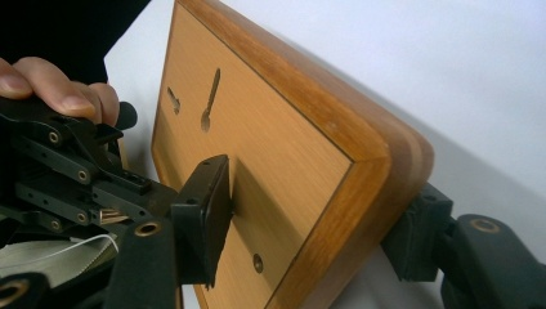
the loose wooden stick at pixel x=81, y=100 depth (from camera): No loose wooden stick in view
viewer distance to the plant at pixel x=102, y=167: Not in frame
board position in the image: x=283, y=147
